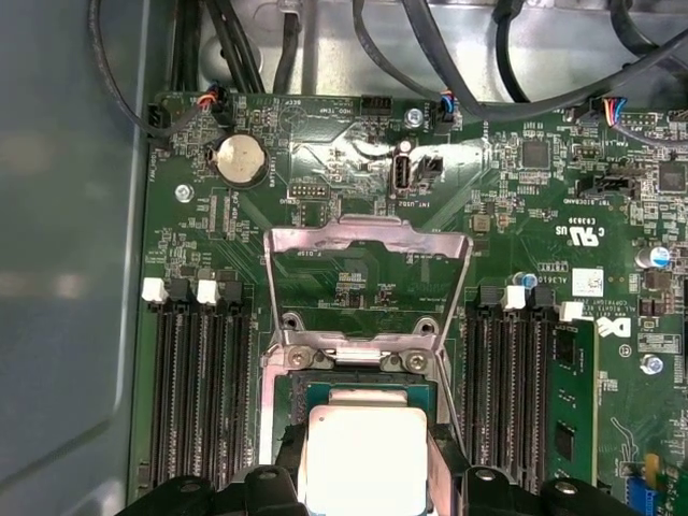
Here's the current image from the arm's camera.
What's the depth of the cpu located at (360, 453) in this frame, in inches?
roughly 5.9 in
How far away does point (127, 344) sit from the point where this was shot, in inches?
roughly 6.6 in
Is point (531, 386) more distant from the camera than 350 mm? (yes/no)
no
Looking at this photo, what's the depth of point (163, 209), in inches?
roughly 7.0 in
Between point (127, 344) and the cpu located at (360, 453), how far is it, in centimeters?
roughly 10.0 cm
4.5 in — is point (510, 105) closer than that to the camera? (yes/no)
no
